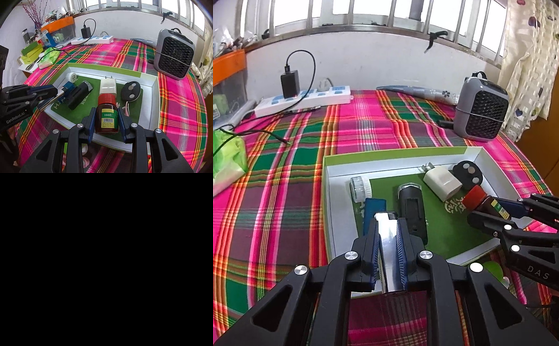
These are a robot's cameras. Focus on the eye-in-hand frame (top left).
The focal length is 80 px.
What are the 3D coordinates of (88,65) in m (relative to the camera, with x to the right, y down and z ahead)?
(-0.043, -0.058, 0.192)

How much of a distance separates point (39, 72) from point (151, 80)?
16.46 inches

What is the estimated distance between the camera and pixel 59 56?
337 millimetres

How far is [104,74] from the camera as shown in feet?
0.640

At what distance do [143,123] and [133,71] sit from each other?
0.104 meters

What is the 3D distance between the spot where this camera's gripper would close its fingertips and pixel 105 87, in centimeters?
4.8

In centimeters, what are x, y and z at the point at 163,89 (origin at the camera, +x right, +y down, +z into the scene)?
(13.8, 0.2, 16.1)

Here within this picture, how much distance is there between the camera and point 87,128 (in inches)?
2.99

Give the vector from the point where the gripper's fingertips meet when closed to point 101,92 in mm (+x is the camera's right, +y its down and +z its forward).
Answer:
(-9, -31, 21)

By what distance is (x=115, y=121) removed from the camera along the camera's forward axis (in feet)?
0.312

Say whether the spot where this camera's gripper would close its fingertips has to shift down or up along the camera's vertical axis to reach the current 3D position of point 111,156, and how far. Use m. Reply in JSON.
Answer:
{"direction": "down", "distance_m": 0.068}

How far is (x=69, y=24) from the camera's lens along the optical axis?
443mm

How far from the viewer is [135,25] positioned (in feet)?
1.283

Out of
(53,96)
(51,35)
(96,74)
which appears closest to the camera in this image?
(53,96)

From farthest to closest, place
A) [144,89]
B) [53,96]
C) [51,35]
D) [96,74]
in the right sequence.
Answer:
[51,35] → [96,74] → [144,89] → [53,96]

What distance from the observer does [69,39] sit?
21.38 inches

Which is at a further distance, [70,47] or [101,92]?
[70,47]

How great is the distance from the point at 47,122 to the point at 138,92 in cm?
19.8

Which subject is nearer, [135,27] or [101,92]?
[101,92]

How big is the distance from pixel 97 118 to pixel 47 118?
13.4cm

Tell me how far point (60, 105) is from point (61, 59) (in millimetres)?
243

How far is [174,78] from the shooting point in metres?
0.182

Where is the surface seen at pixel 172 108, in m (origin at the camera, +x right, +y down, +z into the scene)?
(0.144, 0.041, 0.131)

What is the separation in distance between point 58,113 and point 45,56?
11.30 inches

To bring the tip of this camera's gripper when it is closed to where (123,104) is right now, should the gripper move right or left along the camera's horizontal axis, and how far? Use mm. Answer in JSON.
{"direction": "right", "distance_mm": 33}

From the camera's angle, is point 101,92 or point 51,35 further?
point 51,35

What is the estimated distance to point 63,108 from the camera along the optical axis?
157 millimetres
